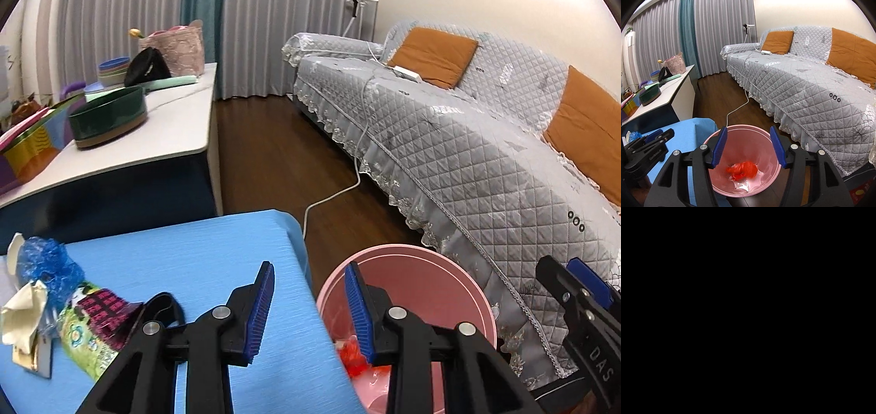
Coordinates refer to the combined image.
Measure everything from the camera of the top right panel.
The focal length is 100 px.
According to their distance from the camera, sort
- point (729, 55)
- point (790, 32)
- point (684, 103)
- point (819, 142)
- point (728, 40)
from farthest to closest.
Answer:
point (728, 40)
point (729, 55)
point (790, 32)
point (684, 103)
point (819, 142)

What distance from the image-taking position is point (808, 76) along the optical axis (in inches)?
13.84

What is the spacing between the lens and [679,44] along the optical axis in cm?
134.6

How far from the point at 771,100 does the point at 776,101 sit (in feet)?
0.163

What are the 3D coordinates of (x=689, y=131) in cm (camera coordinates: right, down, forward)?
(-20.7, 9.5, 29.0)

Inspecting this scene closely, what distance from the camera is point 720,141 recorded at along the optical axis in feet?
0.294

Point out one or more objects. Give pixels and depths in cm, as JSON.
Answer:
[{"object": "dark wood floor", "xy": [718, 97], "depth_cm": 115.0}, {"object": "pink bin", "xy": [772, 180], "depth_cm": 17.9}, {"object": "grey quilted sofa", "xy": [804, 82], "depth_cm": 34.5}]

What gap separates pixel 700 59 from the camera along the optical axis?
1719 mm

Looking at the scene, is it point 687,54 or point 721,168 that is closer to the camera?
point 721,168

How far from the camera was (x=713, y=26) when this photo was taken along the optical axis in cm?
147.2

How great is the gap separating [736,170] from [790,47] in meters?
1.351

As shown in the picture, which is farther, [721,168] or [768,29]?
[768,29]

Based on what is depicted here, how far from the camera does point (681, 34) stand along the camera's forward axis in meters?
1.232

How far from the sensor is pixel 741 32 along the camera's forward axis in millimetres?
1767

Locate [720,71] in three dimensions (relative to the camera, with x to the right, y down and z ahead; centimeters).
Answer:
(-64.9, -75.0, 208.8)

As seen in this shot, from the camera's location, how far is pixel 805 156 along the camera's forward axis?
62 millimetres

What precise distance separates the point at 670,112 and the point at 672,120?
42 millimetres

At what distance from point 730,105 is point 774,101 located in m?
0.527
